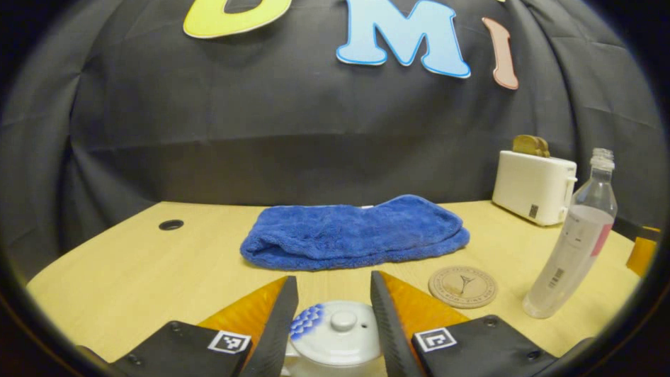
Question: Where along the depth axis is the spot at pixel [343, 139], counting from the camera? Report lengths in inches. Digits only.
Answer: 20.3

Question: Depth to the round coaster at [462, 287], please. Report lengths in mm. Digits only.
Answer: 229

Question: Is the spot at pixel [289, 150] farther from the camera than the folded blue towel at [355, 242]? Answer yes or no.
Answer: yes

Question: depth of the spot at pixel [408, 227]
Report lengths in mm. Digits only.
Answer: 365

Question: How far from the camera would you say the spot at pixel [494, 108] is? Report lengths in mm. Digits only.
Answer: 522

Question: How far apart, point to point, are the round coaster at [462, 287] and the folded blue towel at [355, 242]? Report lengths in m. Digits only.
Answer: 0.174

